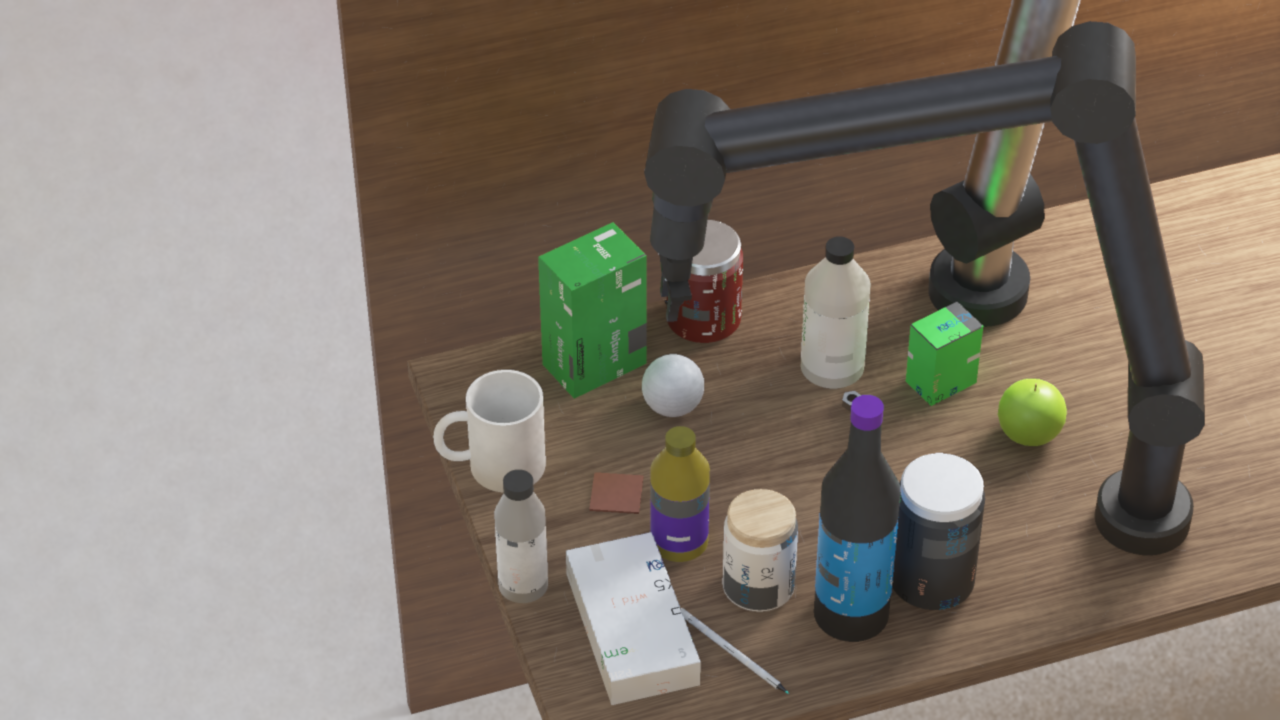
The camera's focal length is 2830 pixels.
| range the bottle seen at (857, 532) to the ball seen at (673, 385) | 36 cm |
| the bottle seen at (857, 532) grasp width | 7 cm |
| true length of the jar seen at (760, 550) | 13 cm |
| distance camera to the bottle seen at (857, 532) | 270 cm |
| the jar seen at (760, 550) width estimate | 7 cm |
